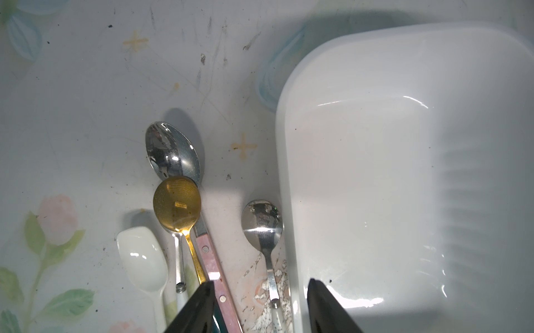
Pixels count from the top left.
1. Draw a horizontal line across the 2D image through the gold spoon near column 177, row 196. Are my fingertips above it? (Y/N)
N.
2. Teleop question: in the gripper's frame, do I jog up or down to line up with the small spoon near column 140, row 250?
You'd move down.
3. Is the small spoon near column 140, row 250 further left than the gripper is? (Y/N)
Y.
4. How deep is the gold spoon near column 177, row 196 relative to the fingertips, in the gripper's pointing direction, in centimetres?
About 7.4 centimetres along the axis.
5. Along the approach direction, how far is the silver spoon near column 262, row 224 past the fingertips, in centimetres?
5.9 centimetres.
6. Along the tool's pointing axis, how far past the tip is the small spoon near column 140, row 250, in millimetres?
57 millimetres forward.
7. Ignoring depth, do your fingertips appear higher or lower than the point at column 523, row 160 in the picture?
In the picture, the fingertips appear lower than the point at column 523, row 160.
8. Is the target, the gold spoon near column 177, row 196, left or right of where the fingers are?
Should be left.
